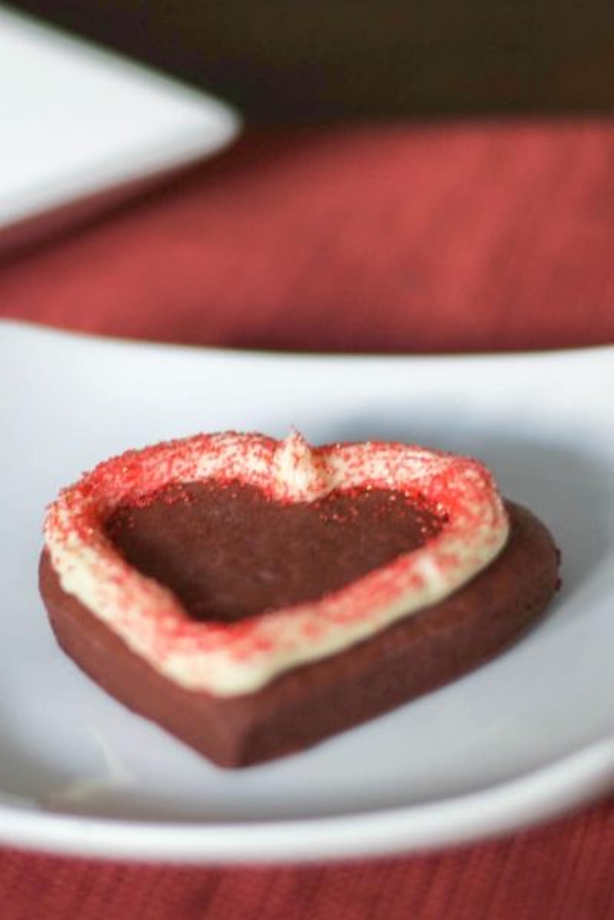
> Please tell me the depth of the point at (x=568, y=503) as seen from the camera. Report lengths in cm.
Depth: 32.3 cm.
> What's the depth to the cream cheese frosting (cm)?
The camera is 30.1 cm from the cream cheese frosting.
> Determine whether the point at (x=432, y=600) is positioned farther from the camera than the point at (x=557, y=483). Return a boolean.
false
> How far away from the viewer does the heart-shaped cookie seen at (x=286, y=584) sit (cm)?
Somewhere near 28.2 cm.
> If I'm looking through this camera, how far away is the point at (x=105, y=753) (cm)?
It's roughly 27.5 cm from the lens.
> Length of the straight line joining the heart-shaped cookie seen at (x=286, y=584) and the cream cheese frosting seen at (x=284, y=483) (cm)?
The distance is about 2.3 cm.
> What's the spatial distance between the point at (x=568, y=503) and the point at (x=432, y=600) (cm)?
About 4.8 cm.
